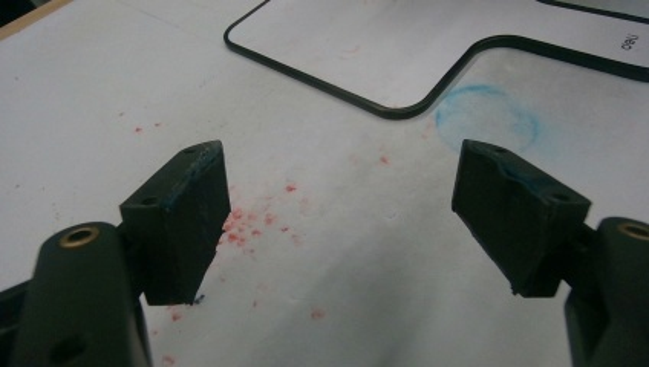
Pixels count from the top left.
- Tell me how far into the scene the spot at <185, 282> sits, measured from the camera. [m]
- 0.079 m
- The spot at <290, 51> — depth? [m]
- 0.210 m
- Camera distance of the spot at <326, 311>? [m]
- 0.121 m
